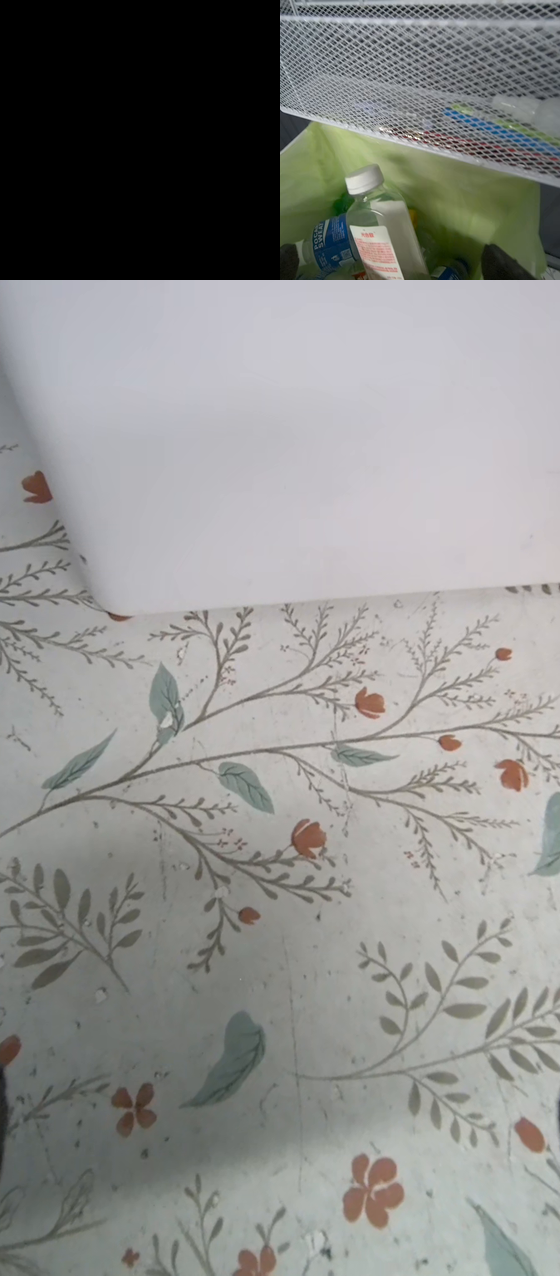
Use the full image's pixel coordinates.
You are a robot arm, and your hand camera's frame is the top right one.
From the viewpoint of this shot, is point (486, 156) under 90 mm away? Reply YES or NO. NO.
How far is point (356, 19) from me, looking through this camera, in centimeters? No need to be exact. 12 cm.
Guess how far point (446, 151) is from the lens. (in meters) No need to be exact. 0.17 m.
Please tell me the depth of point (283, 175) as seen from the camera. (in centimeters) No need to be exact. 22 cm.
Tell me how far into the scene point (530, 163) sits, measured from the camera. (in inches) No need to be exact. 6 in.
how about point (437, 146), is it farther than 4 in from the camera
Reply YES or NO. YES.
